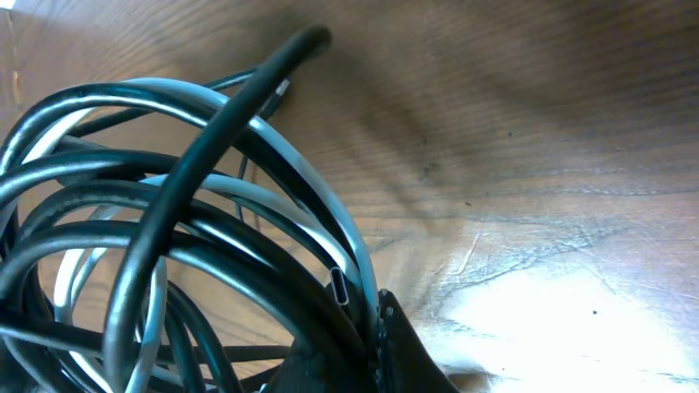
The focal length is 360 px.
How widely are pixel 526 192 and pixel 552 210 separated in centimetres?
1.4

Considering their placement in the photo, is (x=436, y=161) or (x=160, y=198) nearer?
(x=160, y=198)

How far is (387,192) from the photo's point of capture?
22.6 cm

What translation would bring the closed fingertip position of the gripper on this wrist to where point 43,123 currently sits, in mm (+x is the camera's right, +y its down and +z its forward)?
(-88, -55, 7)

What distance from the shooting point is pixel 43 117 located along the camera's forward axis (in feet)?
0.330

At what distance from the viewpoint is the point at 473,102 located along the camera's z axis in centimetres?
18.9

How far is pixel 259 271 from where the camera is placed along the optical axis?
77mm

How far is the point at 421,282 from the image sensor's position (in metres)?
0.217

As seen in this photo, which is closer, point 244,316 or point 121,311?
point 121,311

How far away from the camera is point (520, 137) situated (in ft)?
0.580

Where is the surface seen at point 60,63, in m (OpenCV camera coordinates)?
(-0.487, -0.224, 0.598)

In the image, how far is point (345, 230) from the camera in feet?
0.329

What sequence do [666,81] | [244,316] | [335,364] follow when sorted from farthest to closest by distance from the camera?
[244,316]
[666,81]
[335,364]

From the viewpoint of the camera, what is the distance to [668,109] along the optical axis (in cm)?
14.3

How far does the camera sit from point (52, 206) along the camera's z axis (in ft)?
0.309

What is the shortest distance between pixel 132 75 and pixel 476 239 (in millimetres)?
447

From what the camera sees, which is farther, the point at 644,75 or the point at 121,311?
the point at 644,75

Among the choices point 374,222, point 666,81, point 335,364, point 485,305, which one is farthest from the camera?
point 374,222

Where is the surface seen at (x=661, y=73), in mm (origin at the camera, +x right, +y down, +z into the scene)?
(128, -49, 143)

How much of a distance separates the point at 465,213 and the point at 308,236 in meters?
0.126

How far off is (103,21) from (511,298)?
1.928 ft

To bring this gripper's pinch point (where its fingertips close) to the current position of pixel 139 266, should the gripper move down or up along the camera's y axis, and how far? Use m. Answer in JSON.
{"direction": "up", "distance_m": 0.019}

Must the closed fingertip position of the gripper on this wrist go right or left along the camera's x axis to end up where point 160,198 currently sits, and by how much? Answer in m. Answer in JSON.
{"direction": "left", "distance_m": 0.040}

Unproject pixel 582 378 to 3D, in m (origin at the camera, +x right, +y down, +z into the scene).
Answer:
(0.113, 0.088, 0.168)

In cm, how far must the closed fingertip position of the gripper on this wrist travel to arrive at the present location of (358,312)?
0.5

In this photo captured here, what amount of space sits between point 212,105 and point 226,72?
252mm

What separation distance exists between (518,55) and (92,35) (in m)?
0.583
